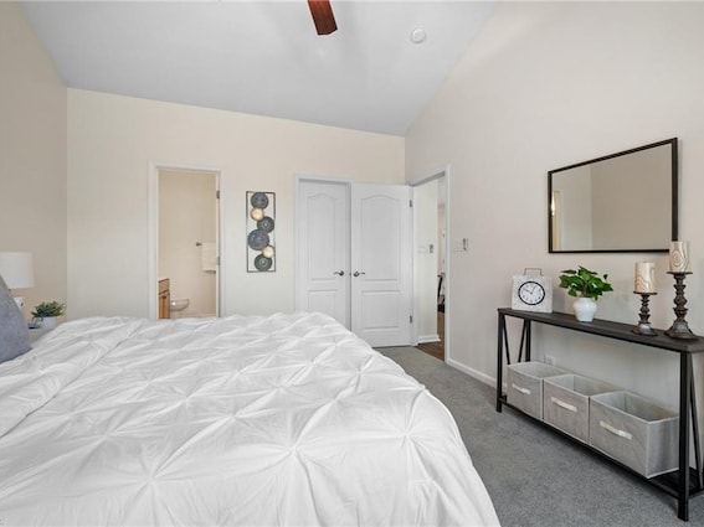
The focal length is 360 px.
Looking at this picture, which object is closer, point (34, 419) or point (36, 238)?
point (34, 419)

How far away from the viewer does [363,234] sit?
435 cm

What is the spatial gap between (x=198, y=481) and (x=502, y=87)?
338 centimetres

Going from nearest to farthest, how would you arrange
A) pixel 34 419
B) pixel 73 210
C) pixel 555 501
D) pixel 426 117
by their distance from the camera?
pixel 34 419, pixel 555 501, pixel 73 210, pixel 426 117

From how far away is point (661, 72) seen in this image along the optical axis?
1.91m

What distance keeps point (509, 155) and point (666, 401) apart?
198cm

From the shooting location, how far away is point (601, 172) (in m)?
2.23

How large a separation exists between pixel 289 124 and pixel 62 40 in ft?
6.82

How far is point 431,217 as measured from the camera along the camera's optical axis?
4736 mm

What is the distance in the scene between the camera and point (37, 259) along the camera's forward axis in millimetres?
2902

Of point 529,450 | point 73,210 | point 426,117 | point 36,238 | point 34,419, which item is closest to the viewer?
point 34,419

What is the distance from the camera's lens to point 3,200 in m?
2.44

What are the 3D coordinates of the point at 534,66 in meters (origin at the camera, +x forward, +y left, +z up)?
(2.69, -1.39, 1.51)

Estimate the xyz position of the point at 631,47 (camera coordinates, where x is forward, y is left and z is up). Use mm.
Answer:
(2052, -1629, 1259)

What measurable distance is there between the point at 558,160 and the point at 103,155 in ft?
13.4

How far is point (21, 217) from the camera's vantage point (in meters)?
2.68

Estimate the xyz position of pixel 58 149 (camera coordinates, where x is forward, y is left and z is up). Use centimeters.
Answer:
(327, 267, 104)

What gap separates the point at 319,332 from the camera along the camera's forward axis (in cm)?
197

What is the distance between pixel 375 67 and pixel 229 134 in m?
1.73

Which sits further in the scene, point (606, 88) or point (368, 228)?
point (368, 228)

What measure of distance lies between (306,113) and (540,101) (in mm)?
2465

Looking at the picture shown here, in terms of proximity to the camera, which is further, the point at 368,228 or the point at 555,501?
the point at 368,228

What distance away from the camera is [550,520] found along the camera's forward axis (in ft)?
5.01
